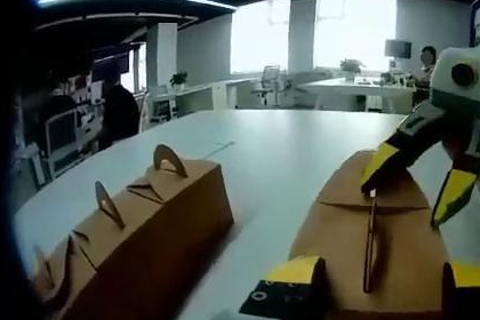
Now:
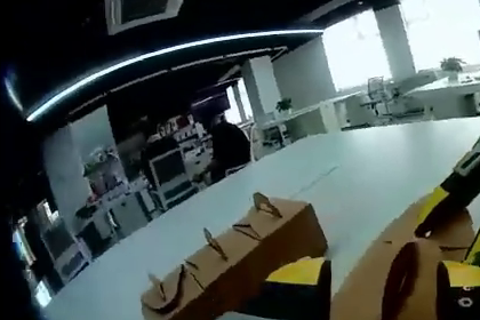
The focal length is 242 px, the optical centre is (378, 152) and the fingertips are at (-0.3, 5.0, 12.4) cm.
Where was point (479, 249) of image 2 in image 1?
[449, 201]
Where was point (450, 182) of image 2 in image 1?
[395, 140]
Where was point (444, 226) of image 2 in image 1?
[388, 186]
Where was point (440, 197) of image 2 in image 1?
[388, 153]
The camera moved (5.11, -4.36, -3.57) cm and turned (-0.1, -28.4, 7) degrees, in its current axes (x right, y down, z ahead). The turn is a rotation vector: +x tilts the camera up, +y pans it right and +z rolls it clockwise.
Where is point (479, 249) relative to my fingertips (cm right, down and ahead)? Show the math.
Match in image 1: (449, 201)
Lens distortion: significant, but it mostly cancels in the depth
Without the rotation = (449, 201) rotated by (0.1, 28.4, -7) degrees = (626, 197)
Disparity in x = 626 - 479 = 147 px
Pixels from centre = 626 - 378 = 248 px
Depth = (focal length * move right - pixels from centre * move ahead) / disparity = (242 * 5.11 - 248 * (-3.57)) / 147 = (1236.62 - (-885.36)) / 147 = 2121.98 / 147 = 14.4 cm
Right of the camera: about 6.8 cm
Down from the camera: about 6.6 cm
From the fingertips = (right, down, depth) - fingertips = (6.8, 6.6, 14.4) - (-0.3, 5.0, 12.4) = (7.1, 1.6, 2.0) cm
Would closing now pinch that exact spot? no
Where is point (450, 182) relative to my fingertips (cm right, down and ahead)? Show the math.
Match in image 1: (395, 140)
Lens distortion: small
Without the rotation = (395, 140) rotated by (0.1, 28.4, -7) degrees = (529, 127)
Disparity in x = 529 - 450 = 79 px
Pixels from centre = 529 - 378 = 151 px
Depth = (focal length * move right - pixels from centre * move ahead) / disparity = (242 * 5.11 - 151 * (-3.57)) / 79 = (1236.62 - (-539.07)) / 79 = 1775.69 / 79 = 22.5 cm
Right of the camera: about 7.0 cm
Down from the camera: about 2.9 cm
From the fingertips = (right, down, depth) - fingertips = (7.0, 2.9, 22.5) - (-0.3, 5.0, 12.4) = (7.3, -2.1, 10.1) cm
Would closing now pinch that exact spot? no
